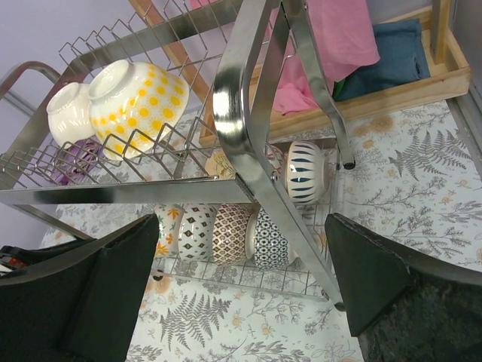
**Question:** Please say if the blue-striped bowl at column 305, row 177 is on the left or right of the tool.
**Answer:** Right.

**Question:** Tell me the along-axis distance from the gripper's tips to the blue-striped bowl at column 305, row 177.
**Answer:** Roughly 219 mm.

